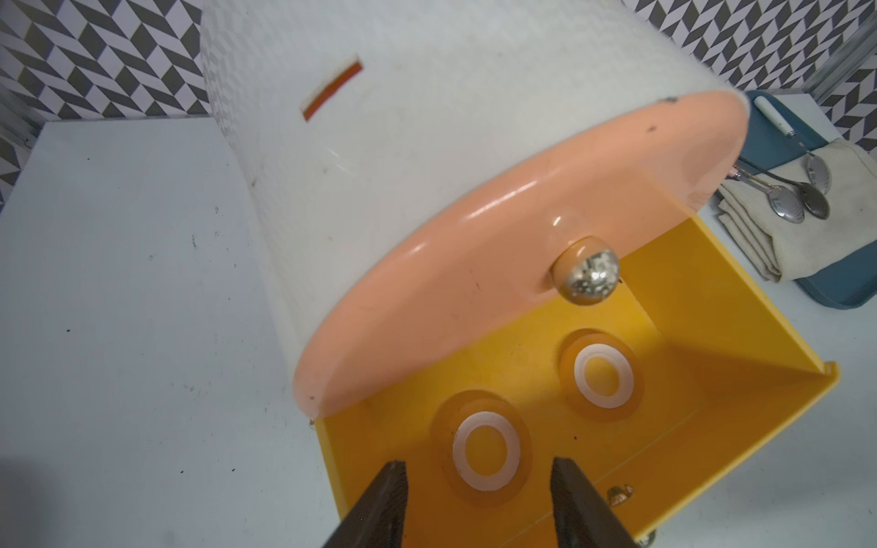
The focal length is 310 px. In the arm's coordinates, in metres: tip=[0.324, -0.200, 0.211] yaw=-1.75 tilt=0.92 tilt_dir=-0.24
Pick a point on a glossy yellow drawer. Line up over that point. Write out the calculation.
Glossy yellow drawer: pixel (711, 308)
Where the gripper would land: (441, 453)
Error right in the image: about 0.163 m
Error up in the image: about 0.075 m
Image right, in the arm's axes = (cos(yaw), sin(yaw)) = (cos(-1.75), sin(-1.75)) = (-0.178, -0.984)
Image up, in the arm's axes = (-sin(yaw), cos(yaw)) = (0.984, -0.178)
Move = error right * image right + error up * image up = 0.163 * (-0.178, -0.984) + 0.075 * (0.984, -0.178) = (0.045, -0.174) m
New position = tip + move = (0.324, -0.200) + (0.045, -0.174) = (0.369, -0.374) m
Distance to move = sqrt(0.045^2 + (-0.174)^2) = 0.180 m
Lined up before moving (within 0.02 m)? 0.180 >= 0.02, so no
